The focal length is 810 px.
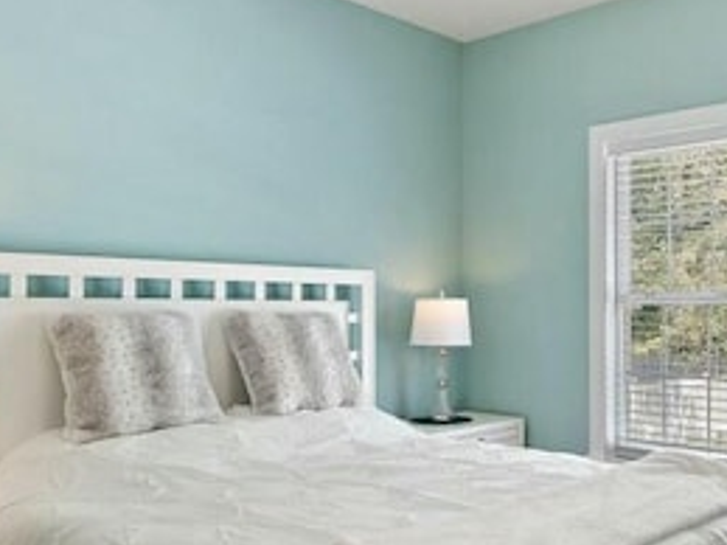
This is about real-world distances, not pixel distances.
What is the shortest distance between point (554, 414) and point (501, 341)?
51 cm

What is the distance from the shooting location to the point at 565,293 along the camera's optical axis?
3930 millimetres

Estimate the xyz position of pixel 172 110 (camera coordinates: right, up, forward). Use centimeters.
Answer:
(-72, 65, 351)

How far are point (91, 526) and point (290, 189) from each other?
2.00m

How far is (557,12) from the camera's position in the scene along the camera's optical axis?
397 centimetres

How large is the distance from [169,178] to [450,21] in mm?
1692

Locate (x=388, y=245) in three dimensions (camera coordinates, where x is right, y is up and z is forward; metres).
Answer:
(0.16, 0.14, 4.20)

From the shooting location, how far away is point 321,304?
12.1ft

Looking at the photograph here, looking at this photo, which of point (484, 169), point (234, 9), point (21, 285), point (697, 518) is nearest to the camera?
point (697, 518)

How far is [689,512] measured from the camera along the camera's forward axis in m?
1.88

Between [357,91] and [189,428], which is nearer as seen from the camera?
[189,428]

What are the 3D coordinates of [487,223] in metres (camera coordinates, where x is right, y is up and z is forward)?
(0.69, 0.27, 4.38)

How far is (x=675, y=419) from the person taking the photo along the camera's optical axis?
3.48m

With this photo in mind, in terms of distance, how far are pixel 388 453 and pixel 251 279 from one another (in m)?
1.13

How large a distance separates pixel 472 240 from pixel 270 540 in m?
2.78

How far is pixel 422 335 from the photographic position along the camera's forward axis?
3984 millimetres

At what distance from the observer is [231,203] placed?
367 centimetres

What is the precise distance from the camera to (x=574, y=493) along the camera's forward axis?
6.72 ft

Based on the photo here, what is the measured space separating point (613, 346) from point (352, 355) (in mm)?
1233

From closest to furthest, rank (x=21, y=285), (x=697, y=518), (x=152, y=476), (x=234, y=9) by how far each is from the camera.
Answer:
(x=697, y=518)
(x=152, y=476)
(x=21, y=285)
(x=234, y=9)

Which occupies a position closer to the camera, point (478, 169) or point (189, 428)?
point (189, 428)

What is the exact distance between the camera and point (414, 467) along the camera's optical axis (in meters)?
2.59
